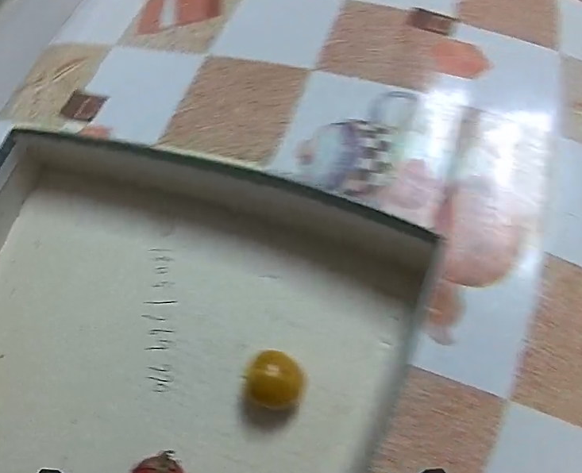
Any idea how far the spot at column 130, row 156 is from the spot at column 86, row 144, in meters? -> About 0.024 meters, straight-line.
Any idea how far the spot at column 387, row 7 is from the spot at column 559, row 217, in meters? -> About 0.153 meters, straight-line.
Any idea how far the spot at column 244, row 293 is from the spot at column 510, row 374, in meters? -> About 0.111 meters, straight-line.
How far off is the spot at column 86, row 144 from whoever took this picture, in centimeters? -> Its depth is about 20.6 centimeters.
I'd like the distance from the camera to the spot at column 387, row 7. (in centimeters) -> Somewhere near 26.4 centimeters.
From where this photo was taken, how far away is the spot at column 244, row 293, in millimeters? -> The spot at column 244, row 293 sits about 195 millimeters away.
